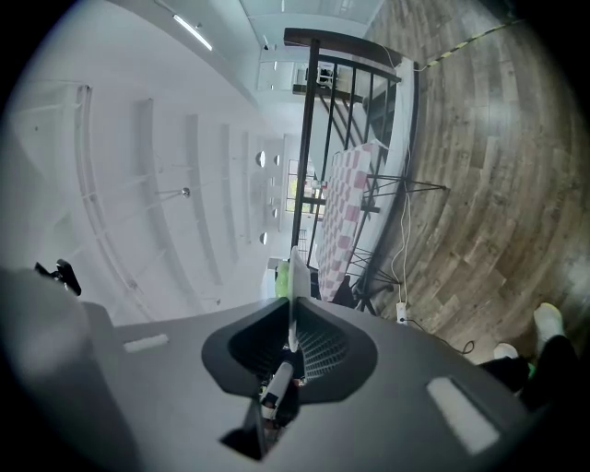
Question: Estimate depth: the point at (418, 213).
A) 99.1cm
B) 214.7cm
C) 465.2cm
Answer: A

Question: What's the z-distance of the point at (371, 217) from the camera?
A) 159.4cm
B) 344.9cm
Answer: A

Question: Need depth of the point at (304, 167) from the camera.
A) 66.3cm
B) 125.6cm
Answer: B

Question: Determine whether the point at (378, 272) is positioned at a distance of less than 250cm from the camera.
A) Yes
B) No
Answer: A

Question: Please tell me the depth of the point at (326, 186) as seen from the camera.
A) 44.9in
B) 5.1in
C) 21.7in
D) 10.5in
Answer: A

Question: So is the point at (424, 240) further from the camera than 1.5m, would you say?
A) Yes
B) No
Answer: B

